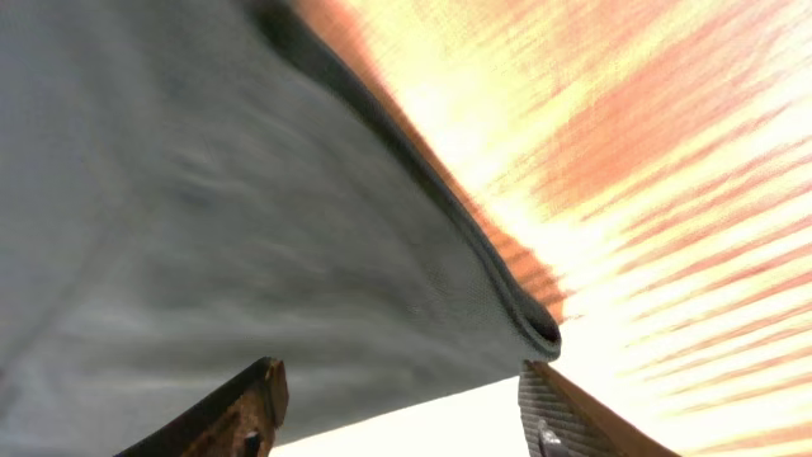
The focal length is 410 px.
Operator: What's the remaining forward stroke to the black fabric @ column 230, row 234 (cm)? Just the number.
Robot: 7.1
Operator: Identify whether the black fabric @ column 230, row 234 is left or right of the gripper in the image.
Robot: left
